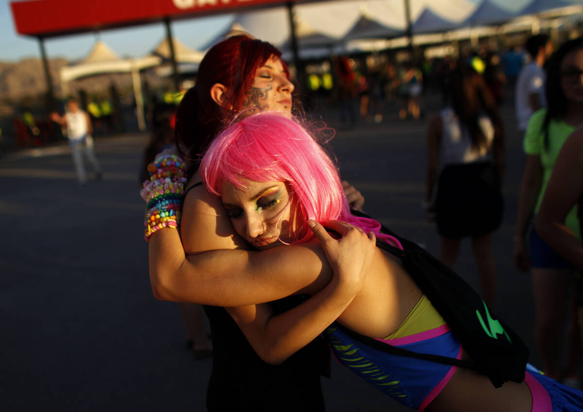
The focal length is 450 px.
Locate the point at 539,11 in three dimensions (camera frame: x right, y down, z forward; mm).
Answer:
(10787, -8473, 19484)

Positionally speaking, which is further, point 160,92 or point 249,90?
point 160,92

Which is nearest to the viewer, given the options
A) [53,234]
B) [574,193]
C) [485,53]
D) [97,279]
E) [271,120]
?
[271,120]

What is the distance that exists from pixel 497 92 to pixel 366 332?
11.6 meters

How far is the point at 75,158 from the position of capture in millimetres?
10094

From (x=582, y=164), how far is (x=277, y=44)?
21.5 m

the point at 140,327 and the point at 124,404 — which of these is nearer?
the point at 124,404

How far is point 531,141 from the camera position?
8.22 ft

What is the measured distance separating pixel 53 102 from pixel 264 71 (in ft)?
66.8

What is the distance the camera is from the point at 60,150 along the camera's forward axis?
1817 cm

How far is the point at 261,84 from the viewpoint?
1.56 metres

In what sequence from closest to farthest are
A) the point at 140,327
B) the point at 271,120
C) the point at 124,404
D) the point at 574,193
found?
1. the point at 271,120
2. the point at 574,193
3. the point at 124,404
4. the point at 140,327

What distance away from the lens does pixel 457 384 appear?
119 centimetres

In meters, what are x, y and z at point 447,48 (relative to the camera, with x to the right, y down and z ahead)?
(11.85, -11.98, 34.00)

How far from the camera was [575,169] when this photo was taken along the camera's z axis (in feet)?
5.88

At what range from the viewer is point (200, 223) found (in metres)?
1.22

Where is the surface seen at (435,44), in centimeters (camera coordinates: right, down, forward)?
(1061, -1192, 3300)

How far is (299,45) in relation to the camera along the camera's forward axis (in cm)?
2133

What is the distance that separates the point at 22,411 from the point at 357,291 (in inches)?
108

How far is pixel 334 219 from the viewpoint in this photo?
125 cm

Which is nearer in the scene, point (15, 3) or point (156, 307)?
point (156, 307)

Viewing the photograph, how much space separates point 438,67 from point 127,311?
23305 mm

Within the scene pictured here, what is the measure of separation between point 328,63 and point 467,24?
797 cm
